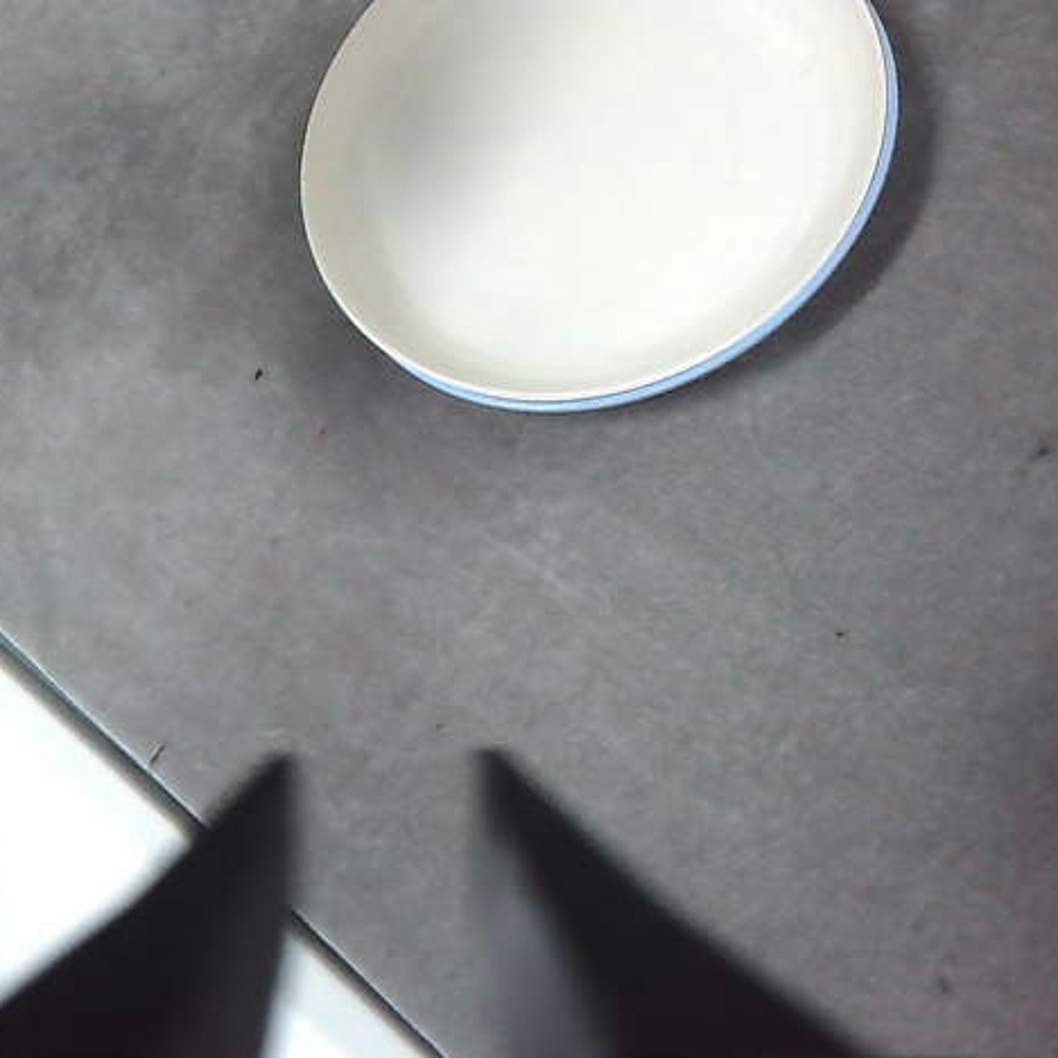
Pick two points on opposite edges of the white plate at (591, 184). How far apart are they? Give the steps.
Actual span ≈ 20.4 cm
Edge pixels: (301, 206), (873, 206)
Span in pixels = 873 − 301 = 572 px
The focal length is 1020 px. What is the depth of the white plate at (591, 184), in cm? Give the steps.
Depth = focal length × actual span / span in pixels = 1020 × 20.4 / 572 = 36.4 cm
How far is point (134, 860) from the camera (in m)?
0.375
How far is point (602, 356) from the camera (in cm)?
35.5
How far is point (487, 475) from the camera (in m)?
0.371
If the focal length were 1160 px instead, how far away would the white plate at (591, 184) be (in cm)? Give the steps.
Depth = focal length × actual span / span in pixels = 1160 × 20.4 / 572 = 41.4 cm
